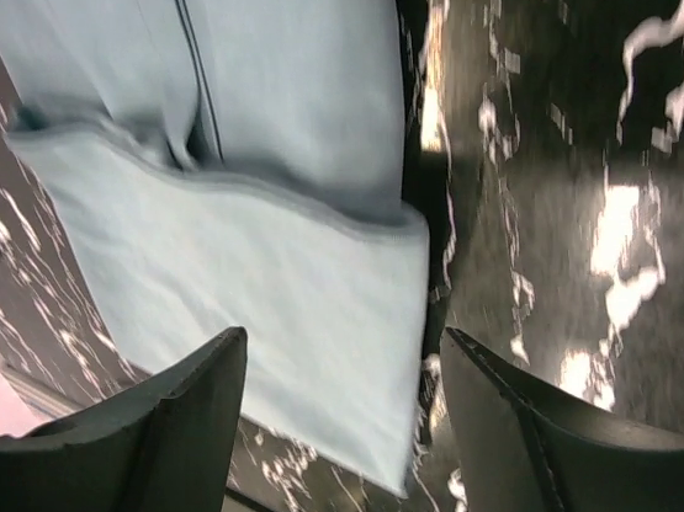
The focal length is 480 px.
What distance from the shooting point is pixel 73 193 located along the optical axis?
0.993 ft

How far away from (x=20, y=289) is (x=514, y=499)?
0.546 meters

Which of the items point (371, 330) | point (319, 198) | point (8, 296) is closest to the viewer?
point (319, 198)

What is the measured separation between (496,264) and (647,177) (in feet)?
0.205

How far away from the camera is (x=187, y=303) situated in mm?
303

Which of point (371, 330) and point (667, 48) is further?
point (371, 330)

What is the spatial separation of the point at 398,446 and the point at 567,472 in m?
0.219

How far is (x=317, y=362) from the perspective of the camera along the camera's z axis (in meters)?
0.264

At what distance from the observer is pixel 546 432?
0.232 feet

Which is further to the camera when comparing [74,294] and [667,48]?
[74,294]

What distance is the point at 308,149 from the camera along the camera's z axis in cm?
18.4

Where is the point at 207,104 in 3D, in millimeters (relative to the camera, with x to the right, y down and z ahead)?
(-56, -63, 203)

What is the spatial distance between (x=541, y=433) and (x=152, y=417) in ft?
0.207

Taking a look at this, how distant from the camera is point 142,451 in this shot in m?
0.073

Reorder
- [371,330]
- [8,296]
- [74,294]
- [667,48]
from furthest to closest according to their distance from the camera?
[8,296] → [74,294] → [371,330] → [667,48]

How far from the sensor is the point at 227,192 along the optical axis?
21.5 cm

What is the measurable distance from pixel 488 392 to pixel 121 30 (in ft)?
0.672

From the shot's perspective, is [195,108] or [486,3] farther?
[195,108]

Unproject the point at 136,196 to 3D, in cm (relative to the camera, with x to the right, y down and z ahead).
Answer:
(-11.4, -3.3, 27.0)

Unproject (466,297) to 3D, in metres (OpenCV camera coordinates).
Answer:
(0.055, 0.018, 0.212)

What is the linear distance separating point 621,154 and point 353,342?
0.463ft

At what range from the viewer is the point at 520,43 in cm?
14.8

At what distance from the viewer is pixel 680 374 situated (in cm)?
18.1
